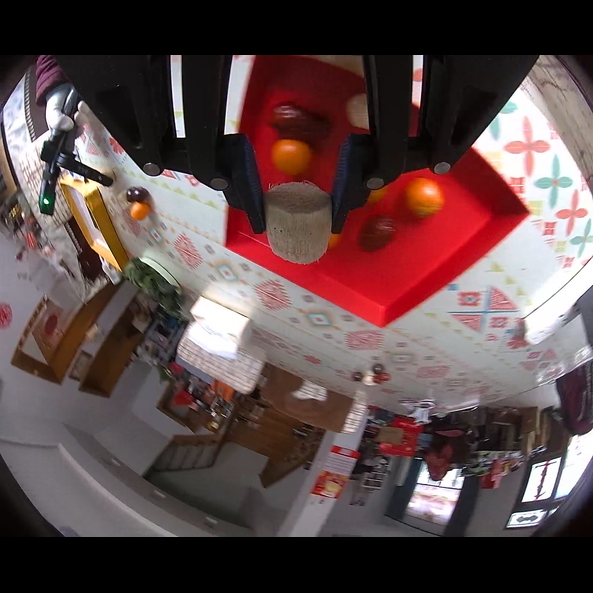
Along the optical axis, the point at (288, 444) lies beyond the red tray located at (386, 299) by 3.16 meters.
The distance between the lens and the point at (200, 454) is 3.53 meters.
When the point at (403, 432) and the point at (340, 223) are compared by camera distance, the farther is the point at (403, 432).
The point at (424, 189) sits 0.14 meters from the camera.
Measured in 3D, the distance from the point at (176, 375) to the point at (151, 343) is 1.33 meters.
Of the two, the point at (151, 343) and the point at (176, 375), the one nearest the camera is the point at (176, 375).
